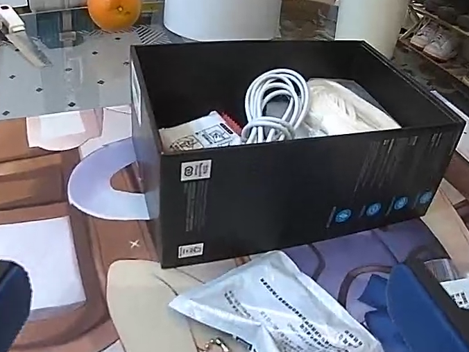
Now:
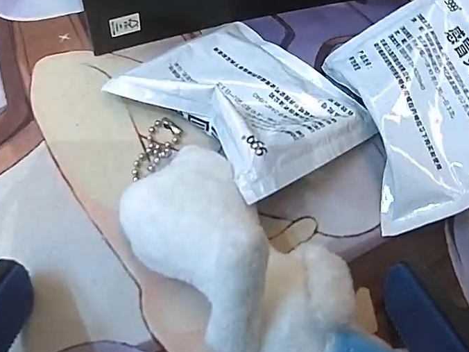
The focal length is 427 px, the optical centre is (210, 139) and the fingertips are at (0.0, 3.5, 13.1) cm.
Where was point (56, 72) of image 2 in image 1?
[129, 278]
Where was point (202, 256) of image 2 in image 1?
out of view
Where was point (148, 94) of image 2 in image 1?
[207, 319]
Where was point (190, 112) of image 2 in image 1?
[238, 335]
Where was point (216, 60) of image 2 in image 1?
[261, 290]
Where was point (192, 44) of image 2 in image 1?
[243, 274]
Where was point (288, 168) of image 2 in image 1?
out of view
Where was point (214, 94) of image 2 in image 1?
[260, 330]
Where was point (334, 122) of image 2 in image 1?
out of view
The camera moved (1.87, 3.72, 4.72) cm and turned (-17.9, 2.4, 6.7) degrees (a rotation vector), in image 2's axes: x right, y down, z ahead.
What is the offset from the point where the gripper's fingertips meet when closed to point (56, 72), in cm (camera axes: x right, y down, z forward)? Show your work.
Match in image 1: (129, 278)
Lens distortion: too large to triangulate
Estimated depth ≈ 16.9 cm
Right of the camera ≈ -6.5 cm
Down from the camera ≈ -2.8 cm
Offset = (right, down, depth) − fingertips = (-6.5, -2.8, 16.9) − (0.0, 3.5, 13.1) = (-6.5, -6.3, 3.8) cm
Between the fingers? no
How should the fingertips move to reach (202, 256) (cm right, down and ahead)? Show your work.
Match in image 1: out of view, so can't triangulate
Estimated depth ≈ 10.0 cm
Right of the camera = (x − centre x) × depth / focal length = (202 − 210) × 10.0 / 427 = -0.2 cm
Down from the camera = (y − centre y) × depth / focal length = (256 − 139) × 10.0 / 427 = 2.7 cm
Offset = (right, down, depth) − fingertips = (-0.2, 2.7, 10.0) − (0.0, 3.5, 13.1) = (-0.2, -0.8, -3.1) cm
Between the fingers? maybe
